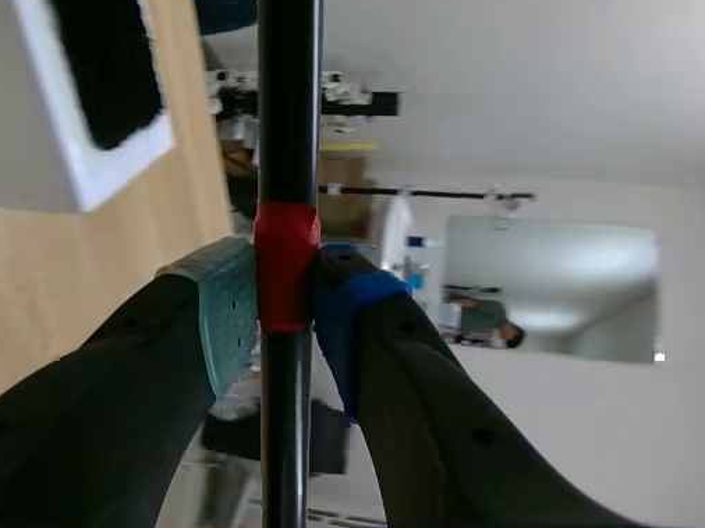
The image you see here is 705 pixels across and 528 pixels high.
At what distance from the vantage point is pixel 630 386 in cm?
256.3

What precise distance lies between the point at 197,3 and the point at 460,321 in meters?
2.36

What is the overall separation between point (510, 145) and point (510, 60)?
0.62 m

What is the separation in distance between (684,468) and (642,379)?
415 mm

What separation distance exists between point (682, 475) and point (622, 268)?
3.147ft

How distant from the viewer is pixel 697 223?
2.59 metres

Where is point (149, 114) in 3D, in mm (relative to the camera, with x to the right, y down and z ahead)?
(-137, -101, 361)

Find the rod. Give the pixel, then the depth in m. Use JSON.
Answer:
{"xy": [287, 82], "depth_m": 0.108}

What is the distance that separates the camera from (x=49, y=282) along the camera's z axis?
406mm

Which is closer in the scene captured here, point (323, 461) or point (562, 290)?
point (323, 461)

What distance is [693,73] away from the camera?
1788 millimetres

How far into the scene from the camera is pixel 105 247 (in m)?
0.47

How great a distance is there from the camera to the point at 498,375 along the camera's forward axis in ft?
8.80

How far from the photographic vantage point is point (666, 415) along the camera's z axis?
8.270 ft

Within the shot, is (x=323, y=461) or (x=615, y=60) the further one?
(x=323, y=461)

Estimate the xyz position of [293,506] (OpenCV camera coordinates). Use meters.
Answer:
(-0.015, 0.063, 0.142)

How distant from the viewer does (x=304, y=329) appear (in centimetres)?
12.8
